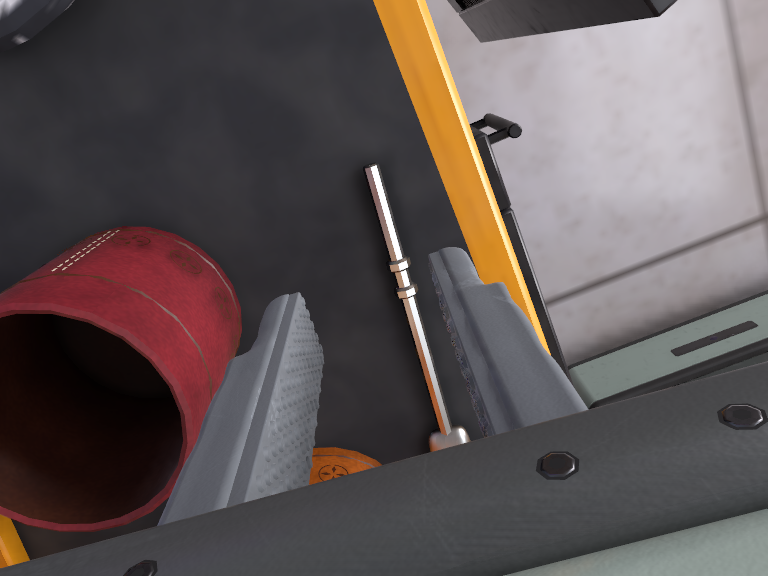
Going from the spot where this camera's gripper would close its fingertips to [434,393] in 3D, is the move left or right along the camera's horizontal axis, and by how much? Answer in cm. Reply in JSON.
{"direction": "right", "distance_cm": 3.1}

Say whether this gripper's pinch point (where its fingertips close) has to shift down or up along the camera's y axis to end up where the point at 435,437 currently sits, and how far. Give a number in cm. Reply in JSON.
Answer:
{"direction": "down", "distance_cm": 7.9}

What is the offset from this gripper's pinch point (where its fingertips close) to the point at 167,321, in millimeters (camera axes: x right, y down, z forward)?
(-81, 7, 44)

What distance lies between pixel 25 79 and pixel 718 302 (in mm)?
1152

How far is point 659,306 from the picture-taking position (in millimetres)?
1098

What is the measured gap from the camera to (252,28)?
10.40 inches

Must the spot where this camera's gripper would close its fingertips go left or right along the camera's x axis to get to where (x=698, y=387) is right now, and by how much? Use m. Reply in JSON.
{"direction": "right", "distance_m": 0.041}

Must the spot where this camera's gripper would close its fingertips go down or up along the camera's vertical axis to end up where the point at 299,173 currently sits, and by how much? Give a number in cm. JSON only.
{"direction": "up", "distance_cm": 6.2}

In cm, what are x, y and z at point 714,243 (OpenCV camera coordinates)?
(59.2, -8.0, 105.8)

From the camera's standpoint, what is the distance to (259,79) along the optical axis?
0.892 feet

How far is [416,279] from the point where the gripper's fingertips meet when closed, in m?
0.127

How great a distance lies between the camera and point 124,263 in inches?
9.74

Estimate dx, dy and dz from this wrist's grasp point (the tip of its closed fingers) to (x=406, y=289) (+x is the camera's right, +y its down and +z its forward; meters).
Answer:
(0.014, -0.005, 0.114)

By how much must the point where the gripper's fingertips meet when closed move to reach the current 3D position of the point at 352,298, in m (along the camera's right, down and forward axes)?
(-0.014, 0.000, 0.127)

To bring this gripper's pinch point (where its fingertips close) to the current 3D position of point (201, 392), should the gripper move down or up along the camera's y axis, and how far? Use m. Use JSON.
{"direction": "down", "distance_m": 0.036}

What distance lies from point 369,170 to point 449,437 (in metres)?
0.157

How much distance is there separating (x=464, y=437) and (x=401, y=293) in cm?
9.6

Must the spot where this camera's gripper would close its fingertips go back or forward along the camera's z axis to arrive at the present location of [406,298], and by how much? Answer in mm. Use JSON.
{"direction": "forward", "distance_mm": 117}

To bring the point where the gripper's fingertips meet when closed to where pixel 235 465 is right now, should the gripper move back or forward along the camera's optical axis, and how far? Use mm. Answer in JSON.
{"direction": "back", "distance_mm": 82}

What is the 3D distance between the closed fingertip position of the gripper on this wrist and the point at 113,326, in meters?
0.093
